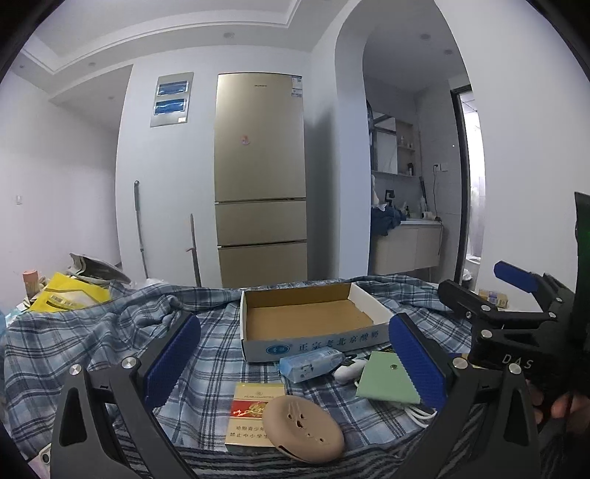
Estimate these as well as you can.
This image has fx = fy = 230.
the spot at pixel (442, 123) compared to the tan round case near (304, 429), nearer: the tan round case near (304, 429)
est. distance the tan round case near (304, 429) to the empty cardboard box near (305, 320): 26.4 cm
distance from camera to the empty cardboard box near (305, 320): 41.0 cm
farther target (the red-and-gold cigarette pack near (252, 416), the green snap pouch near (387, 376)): the green snap pouch
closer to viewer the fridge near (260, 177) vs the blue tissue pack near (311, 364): the blue tissue pack
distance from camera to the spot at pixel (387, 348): 28.1 cm
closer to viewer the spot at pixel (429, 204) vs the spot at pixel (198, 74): the spot at pixel (198, 74)
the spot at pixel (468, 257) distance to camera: 203.0 cm
